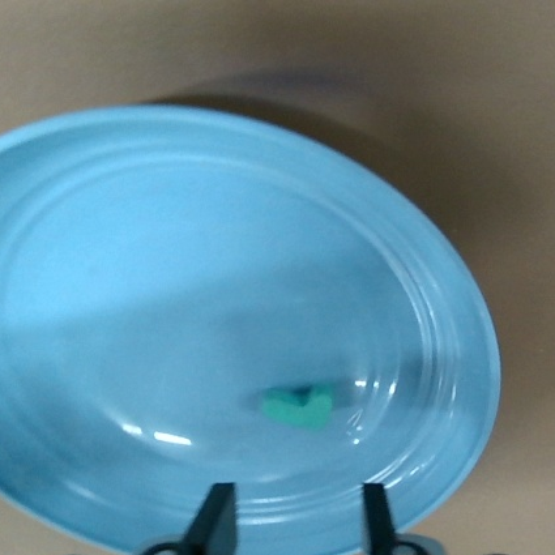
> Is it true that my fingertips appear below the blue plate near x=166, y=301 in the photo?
Yes.
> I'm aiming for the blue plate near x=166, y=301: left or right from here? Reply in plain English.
Horizontally, the blue plate near x=166, y=301 is offset from the gripper to the left.
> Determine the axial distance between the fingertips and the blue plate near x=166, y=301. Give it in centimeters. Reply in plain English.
The along-axis distance from the fingertips to the blue plate near x=166, y=301 works out to 0.9 centimeters.
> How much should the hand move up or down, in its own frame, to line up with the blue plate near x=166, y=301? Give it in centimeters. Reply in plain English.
The gripper's vertical error to the blue plate near x=166, y=301, expressed in its own frame, is 6.8 centimeters up.
